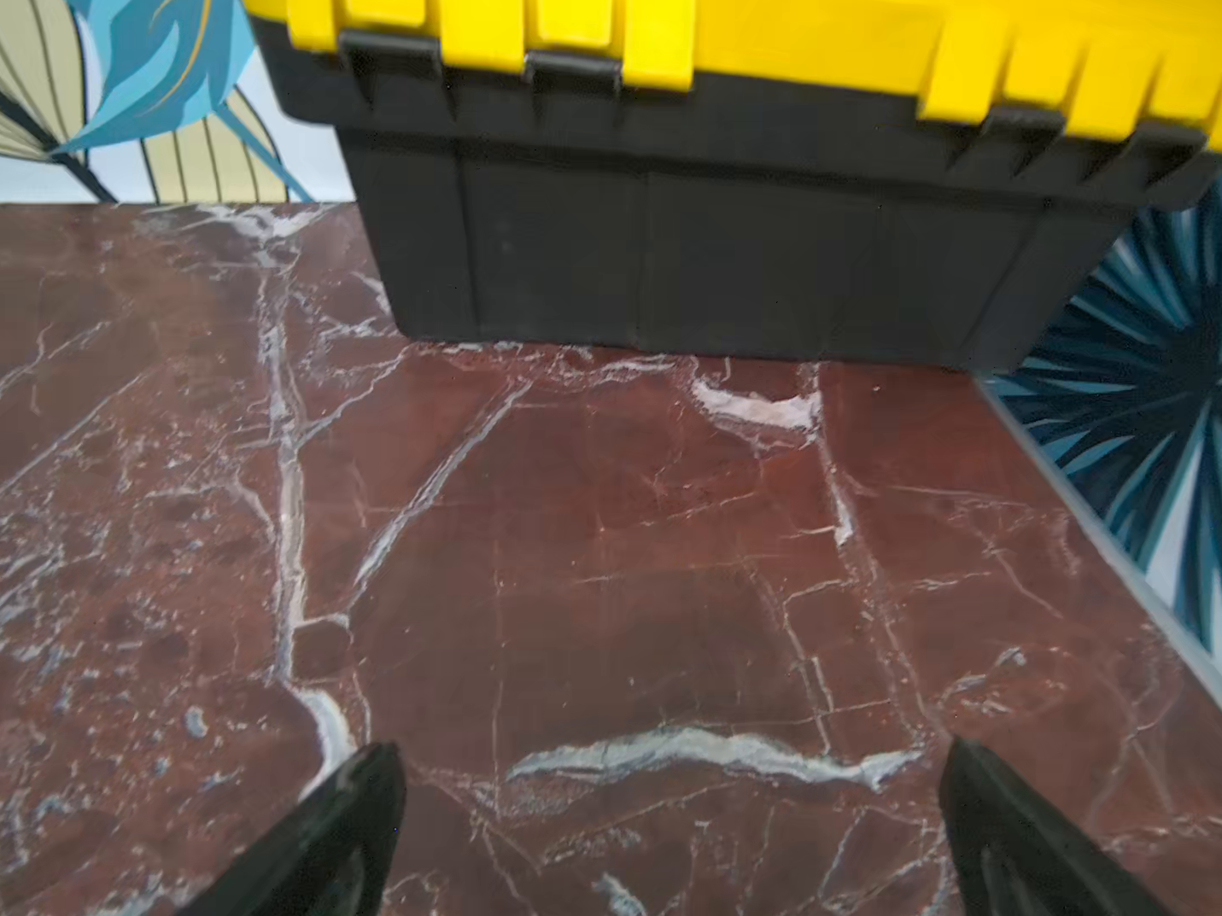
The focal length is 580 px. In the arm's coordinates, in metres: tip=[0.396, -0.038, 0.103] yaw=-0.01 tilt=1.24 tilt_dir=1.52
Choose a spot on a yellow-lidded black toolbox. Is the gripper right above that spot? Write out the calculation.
Yellow-lidded black toolbox: pixel (746, 231)
Where the gripper would land: (634, 885)
Gap right in the image ≈ 0.032 m
Gap up in the image ≈ 0.199 m
Image right, in the arm's axes = (cos(yaw), sin(yaw)) = (cos(-0.01), sin(-0.01)) = (1.000, -0.010)
Image up, in the arm's axes = (-sin(yaw), cos(yaw)) = (0.010, 1.000)
Move = gap right · image right + gap up · image up = 0.032 · (1.000, -0.010) + 0.199 · (0.010, 1.000) = (0.034, 0.199) m
New position = tip + move = (0.396, -0.038) + (0.034, 0.199) = (0.430, 0.161) m
Length of the move = √(0.034² + 0.199²) = 0.202 m
Lined up (within 0.02 m)? 0.202 ≥ 0.02, so no
